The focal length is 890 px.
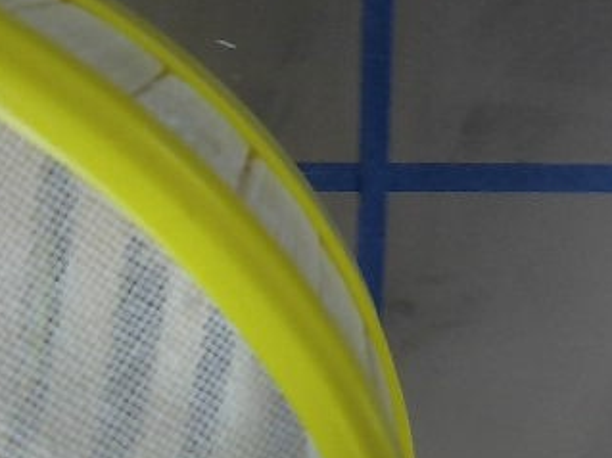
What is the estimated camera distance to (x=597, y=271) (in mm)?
309

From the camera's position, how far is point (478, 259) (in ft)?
1.00

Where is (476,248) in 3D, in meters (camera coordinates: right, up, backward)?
(0.059, -0.007, -0.304)

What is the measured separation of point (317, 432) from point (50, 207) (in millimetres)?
54

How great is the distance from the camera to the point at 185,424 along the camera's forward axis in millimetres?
138

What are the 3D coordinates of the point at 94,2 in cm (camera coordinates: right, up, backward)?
(-3.0, 3.2, -12.8)

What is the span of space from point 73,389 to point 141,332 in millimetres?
15

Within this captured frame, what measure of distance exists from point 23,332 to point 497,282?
20.5 centimetres

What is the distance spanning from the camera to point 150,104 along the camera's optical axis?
0.321 ft

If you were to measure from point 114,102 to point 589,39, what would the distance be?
0.23 m

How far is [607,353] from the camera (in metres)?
0.32

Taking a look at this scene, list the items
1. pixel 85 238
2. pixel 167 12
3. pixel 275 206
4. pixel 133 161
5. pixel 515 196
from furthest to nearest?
pixel 515 196
pixel 167 12
pixel 85 238
pixel 275 206
pixel 133 161

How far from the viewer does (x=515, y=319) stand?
0.31 metres

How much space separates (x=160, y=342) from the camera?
134mm

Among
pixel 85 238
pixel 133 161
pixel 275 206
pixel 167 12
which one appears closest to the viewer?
pixel 133 161

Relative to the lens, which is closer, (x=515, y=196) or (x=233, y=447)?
(x=233, y=447)

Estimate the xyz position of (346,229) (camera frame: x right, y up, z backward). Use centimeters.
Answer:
(1.4, 0.0, -30.0)

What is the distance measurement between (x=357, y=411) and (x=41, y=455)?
0.208ft

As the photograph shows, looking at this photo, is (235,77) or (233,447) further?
(235,77)

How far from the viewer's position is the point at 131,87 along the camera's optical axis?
0.10 meters

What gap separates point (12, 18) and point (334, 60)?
19.5cm

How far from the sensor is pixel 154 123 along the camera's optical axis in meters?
0.09

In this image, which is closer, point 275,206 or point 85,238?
point 275,206
